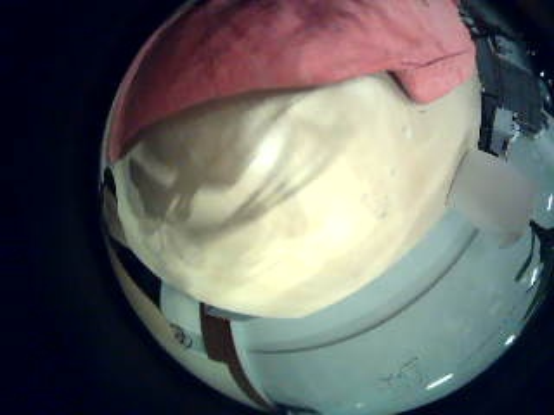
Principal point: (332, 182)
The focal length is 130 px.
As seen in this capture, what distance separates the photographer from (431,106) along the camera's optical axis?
0.105 meters

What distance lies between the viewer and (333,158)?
0.090 m

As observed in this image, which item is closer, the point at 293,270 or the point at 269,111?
the point at 269,111

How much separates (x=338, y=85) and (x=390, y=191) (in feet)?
0.366

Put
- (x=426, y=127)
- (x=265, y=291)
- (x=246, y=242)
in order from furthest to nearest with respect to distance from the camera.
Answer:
(x=265, y=291), (x=426, y=127), (x=246, y=242)

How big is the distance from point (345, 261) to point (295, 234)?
10.7 cm

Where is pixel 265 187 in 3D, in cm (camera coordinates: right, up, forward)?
(-4.4, -0.3, 7.9)

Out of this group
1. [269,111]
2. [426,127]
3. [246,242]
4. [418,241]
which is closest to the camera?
[269,111]

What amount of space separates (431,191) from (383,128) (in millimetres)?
168

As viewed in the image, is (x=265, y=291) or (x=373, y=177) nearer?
(x=373, y=177)

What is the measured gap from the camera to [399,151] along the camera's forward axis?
0.112 meters

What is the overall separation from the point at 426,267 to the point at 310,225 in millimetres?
810

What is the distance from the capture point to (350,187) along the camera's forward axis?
0.353ft

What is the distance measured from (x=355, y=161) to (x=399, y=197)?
87 mm

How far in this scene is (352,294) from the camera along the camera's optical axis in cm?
62.1

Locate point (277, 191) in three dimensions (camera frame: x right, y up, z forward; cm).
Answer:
(-3.7, -0.6, 8.4)

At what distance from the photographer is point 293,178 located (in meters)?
0.085

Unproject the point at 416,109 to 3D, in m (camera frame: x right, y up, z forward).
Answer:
(0.079, 0.069, 0.099)

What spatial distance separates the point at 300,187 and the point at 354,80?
81 mm

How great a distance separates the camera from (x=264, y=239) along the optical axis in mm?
97

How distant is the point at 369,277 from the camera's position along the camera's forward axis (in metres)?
0.268

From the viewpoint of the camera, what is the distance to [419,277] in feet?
1.697
